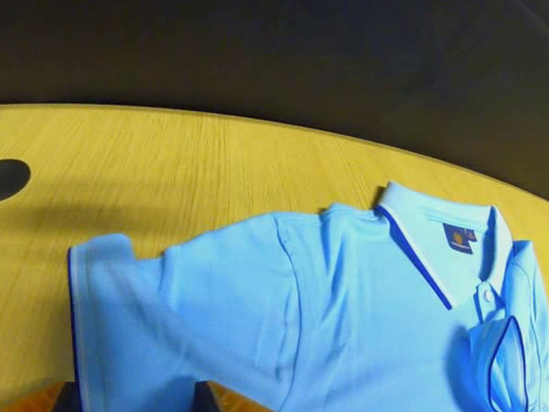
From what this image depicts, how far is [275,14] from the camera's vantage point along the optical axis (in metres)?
0.216

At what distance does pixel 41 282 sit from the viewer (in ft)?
0.483

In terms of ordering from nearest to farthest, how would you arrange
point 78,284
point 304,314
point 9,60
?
point 78,284
point 304,314
point 9,60

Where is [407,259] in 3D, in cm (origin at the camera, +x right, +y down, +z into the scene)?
(10.4, 4.1, 25.0)

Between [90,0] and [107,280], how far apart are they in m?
0.216

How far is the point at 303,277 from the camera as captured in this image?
0.205 m

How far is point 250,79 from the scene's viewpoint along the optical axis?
0.277m

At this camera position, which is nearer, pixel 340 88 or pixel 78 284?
pixel 78 284

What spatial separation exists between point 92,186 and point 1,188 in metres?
0.066

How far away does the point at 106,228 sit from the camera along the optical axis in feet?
0.618

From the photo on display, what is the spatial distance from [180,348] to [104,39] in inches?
9.79

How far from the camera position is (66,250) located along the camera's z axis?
16.7 cm

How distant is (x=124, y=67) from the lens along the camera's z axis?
250mm

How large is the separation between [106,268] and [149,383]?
0.075 meters

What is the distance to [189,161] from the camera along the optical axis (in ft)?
0.831

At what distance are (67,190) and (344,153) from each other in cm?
23.9

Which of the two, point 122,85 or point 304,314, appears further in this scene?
point 122,85

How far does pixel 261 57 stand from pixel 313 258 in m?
0.173

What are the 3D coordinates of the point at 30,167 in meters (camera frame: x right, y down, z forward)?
(-0.170, -0.036, 0.205)

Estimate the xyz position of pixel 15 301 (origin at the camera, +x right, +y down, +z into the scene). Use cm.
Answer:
(-12.6, 5.4, 13.2)

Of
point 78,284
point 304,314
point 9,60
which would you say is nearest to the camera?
point 78,284

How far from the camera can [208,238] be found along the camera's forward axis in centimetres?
20.4

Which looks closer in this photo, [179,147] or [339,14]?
[339,14]
